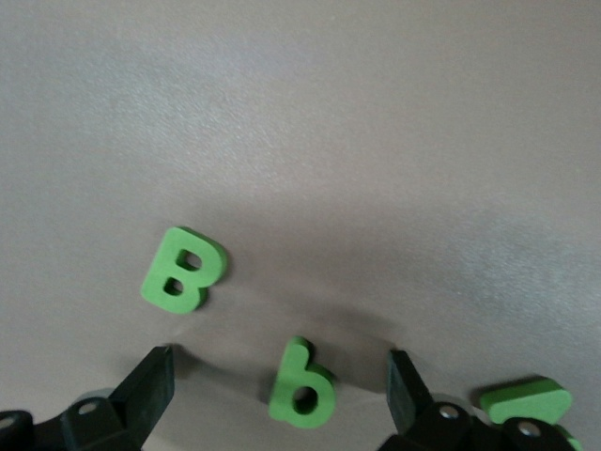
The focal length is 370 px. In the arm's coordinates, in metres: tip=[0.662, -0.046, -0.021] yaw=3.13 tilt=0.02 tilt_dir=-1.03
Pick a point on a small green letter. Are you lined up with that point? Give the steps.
Small green letter: at (303, 395)
Where the gripper would land: (280, 367)
Gap right in the image ~ 0.010 m
Gap up in the image ~ -0.005 m
Image right, in the arm's axes = (cos(yaw), sin(yaw)) = (cos(3.13), sin(3.13)) = (-1.000, 0.012)
Image up, in the arm's axes = (-sin(yaw), cos(yaw)) = (-0.012, -1.000)
Move = gap right * image right + gap up * image up = 0.010 * (-1.000, 0.012) + (-0.005) * (-0.012, -1.000) = (-0.010, 0.005) m
New position = tip + move = (0.662, -0.046) + (-0.010, 0.005) = (0.652, -0.041) m
Length of the move = sqrt((-0.010)**2 + 0.005**2) = 0.011 m
Lined up (within 0.02 m)? 0.011 < 0.02, so yes
